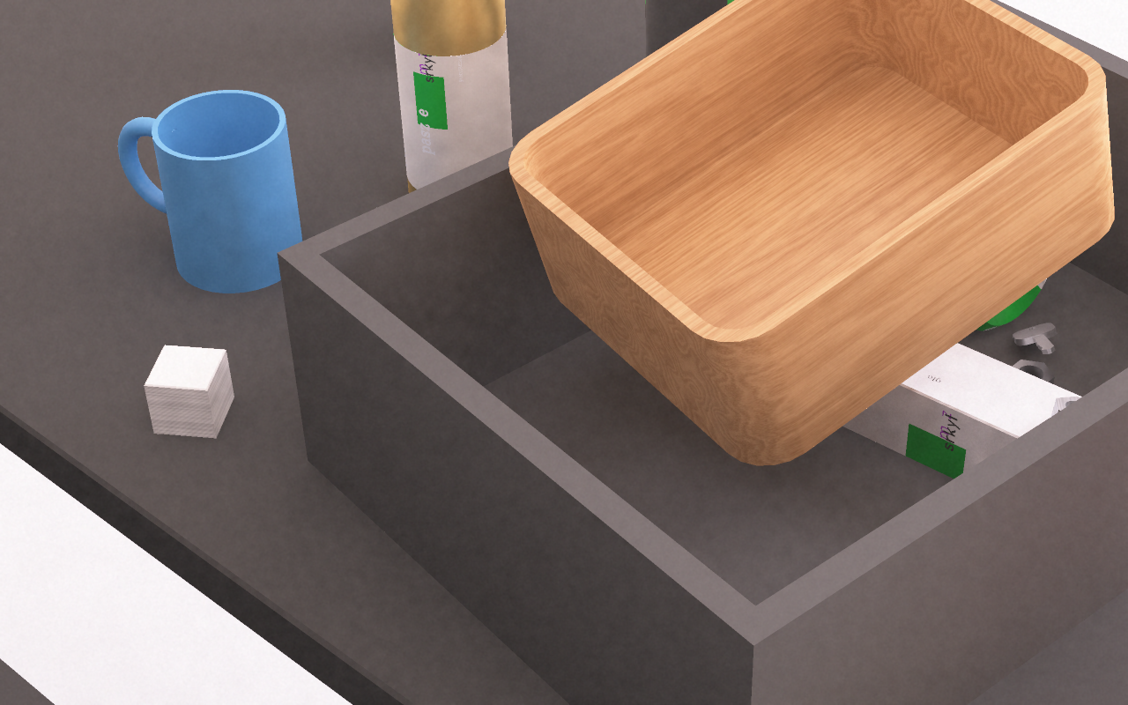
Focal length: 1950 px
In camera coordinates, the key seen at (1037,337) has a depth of 0.946 m.
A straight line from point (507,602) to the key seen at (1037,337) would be 0.312 m long.
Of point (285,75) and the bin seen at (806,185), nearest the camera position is the bin seen at (806,185).
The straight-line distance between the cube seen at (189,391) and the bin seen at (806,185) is 0.303 m.
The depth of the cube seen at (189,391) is 0.913 m.
